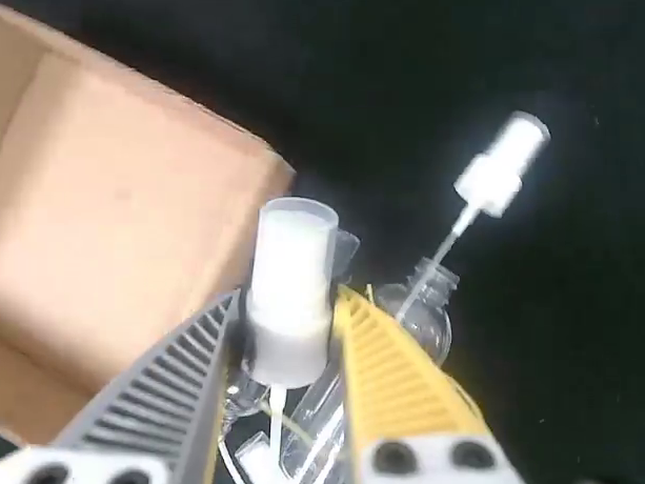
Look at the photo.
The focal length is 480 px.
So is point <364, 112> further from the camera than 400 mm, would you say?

no

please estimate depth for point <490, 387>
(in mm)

229 mm

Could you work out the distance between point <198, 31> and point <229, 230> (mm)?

105 mm

